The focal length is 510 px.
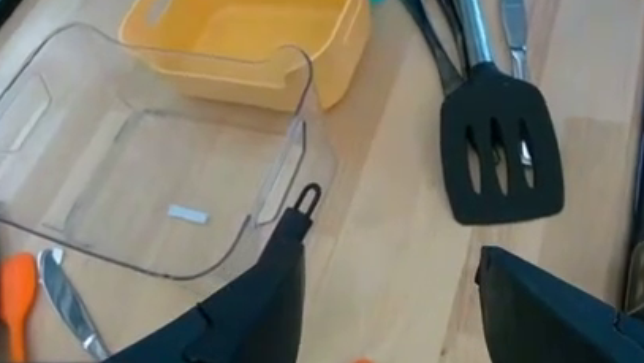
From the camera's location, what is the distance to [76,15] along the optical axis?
0.622 m

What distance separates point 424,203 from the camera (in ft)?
1.249

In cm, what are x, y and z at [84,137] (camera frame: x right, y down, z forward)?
(-23.5, -4.4, 51.5)

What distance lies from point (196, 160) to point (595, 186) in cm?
32.3

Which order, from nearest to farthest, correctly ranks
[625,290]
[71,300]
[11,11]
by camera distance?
[625,290] < [71,300] < [11,11]

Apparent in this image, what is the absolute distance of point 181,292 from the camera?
0.401 m

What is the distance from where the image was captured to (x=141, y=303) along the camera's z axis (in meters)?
0.407

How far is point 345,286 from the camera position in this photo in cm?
36.7

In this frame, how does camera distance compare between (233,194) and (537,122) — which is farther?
(233,194)

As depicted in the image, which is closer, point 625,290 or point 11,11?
point 625,290

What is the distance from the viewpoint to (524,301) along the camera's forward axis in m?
0.082

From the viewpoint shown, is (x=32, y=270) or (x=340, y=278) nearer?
(x=340, y=278)

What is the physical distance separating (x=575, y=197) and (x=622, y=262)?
53 millimetres

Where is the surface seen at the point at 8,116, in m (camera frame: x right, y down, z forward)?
(-0.338, -0.070, 0.562)

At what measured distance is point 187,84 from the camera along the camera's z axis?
45.6cm

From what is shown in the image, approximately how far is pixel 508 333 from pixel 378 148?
13.03 inches

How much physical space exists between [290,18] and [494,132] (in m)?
0.244

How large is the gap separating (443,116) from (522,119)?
5.7 cm

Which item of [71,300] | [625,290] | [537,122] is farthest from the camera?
[71,300]

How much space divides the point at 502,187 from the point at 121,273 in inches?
12.16

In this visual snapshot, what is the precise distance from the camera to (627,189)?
0.345m

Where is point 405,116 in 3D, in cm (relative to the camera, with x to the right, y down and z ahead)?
(7.0, -5.4, 42.2)

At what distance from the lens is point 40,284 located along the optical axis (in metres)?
0.442
